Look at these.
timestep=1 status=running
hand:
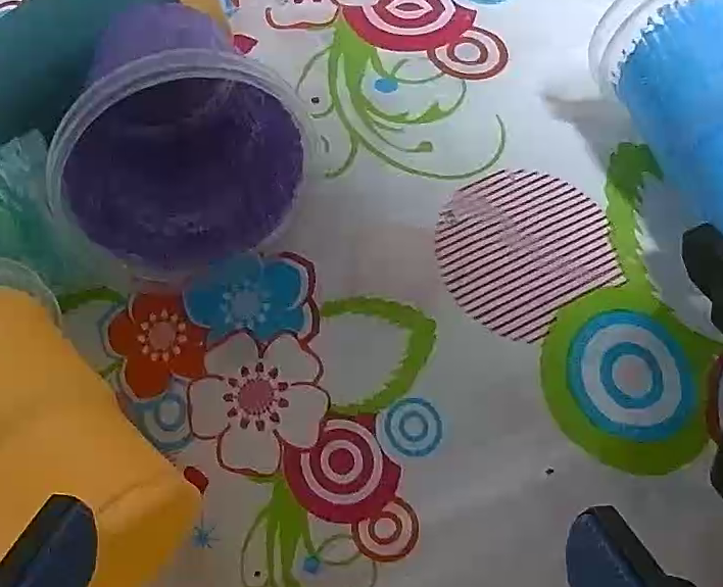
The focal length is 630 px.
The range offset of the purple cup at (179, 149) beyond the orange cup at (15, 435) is 6.5 centimeters.
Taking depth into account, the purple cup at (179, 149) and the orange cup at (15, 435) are 10.2 centimeters apart.
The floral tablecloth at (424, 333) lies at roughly 18.0 centimeters from the camera.
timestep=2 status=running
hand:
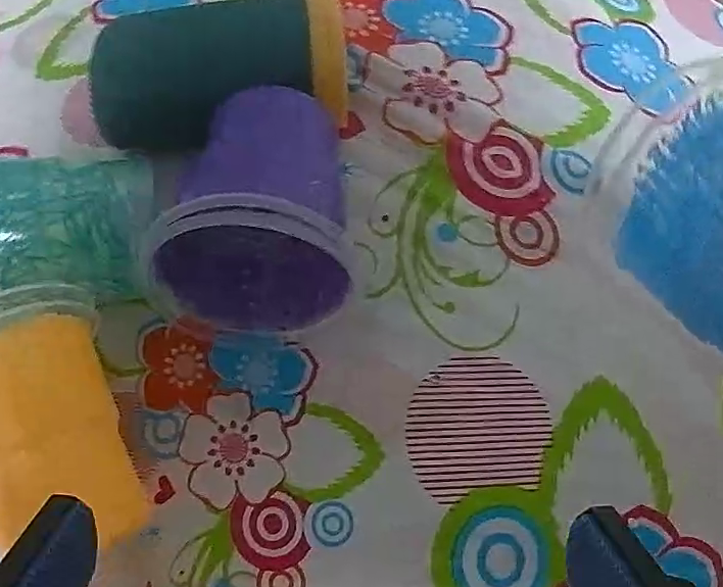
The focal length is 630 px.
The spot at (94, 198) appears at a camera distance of 20.2 centimeters.
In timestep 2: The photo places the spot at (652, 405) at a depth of 24.1 centimeters.
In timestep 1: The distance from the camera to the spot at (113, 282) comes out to 19.3 centimeters.
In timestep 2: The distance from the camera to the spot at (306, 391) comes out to 23.5 centimeters.
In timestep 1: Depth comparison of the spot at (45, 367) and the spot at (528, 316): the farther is the spot at (528, 316).
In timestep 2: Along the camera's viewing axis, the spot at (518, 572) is 21.0 centimeters out.
